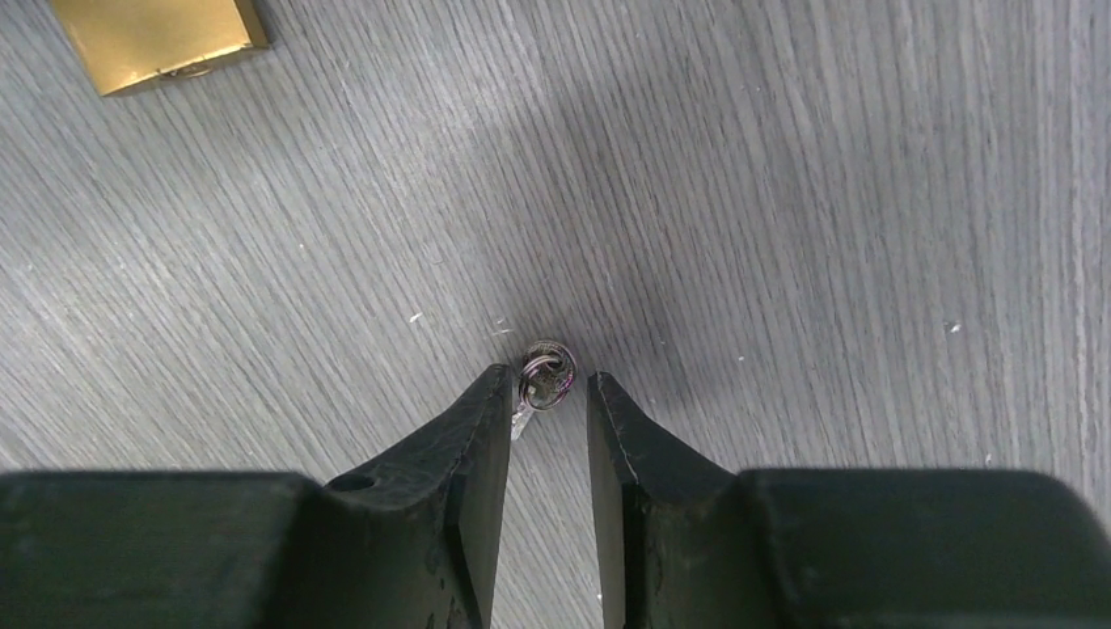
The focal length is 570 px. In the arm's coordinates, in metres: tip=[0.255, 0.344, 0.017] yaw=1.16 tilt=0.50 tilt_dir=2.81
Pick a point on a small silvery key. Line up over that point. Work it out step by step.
Small silvery key: at (545, 383)
Where the gripper would land: (547, 379)
Gap right in the picture ~ -0.001 m
Gap up in the picture ~ -0.001 m
Picture right, in the arm's axes = (cos(yaw), sin(yaw)) = (cos(1.16), sin(1.16)) = (0.399, 0.917)
Picture up, in the arm's axes = (-sin(yaw), cos(yaw)) = (-0.917, 0.399)
Move = gap right * picture right + gap up * picture up = -0.001 * (0.399, 0.917) + (-0.001) * (-0.917, 0.399) = (0.001, -0.001) m
Goal = tip + move = (0.255, 0.344) + (0.001, -0.001) = (0.256, 0.343) m
Length of the move = sqrt(0.001**2 + (-0.001)**2) = 0.001 m
Lined up already (within 0.02 m)? 0.001 < 0.02, so yes
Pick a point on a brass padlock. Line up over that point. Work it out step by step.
Brass padlock: at (148, 42)
Where the gripper would land: (547, 379)
Gap right in the picture ~ -0.079 m
Gap up in the picture ~ 0.080 m
Picture right, in the arm's axes = (cos(yaw), sin(yaw)) = (cos(1.16), sin(1.16)) = (0.399, 0.917)
Picture up, in the arm's axes = (-sin(yaw), cos(yaw)) = (-0.917, 0.399)
Move = gap right * picture right + gap up * picture up = -0.079 * (0.399, 0.917) + 0.080 * (-0.917, 0.399) = (-0.105, -0.041) m
Goal = tip + move = (0.255, 0.344) + (-0.105, -0.041) = (0.150, 0.303) m
Length of the move = sqrt((-0.105)**2 + (-0.041)**2) = 0.113 m
Lined up already (within 0.02 m)? 0.113 >= 0.02, so no
